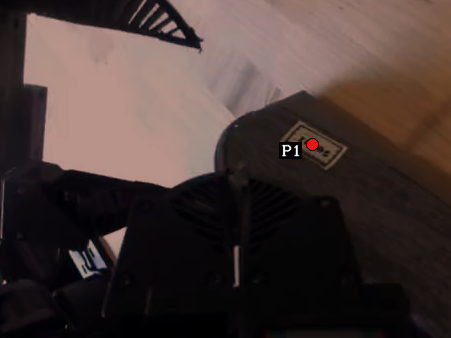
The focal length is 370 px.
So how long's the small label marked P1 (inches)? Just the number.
1.4
